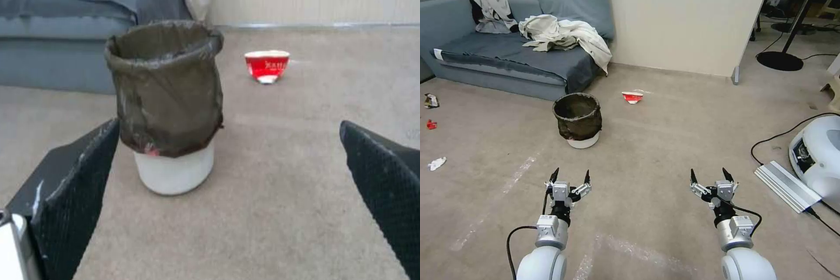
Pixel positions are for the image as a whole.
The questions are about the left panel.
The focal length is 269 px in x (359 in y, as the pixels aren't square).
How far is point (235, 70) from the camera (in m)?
1.126
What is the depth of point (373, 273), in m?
0.436
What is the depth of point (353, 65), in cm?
105.3
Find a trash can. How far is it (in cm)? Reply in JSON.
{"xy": [167, 104], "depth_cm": 50.8}
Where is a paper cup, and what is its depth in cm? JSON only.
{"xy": [266, 66], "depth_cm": 99.3}
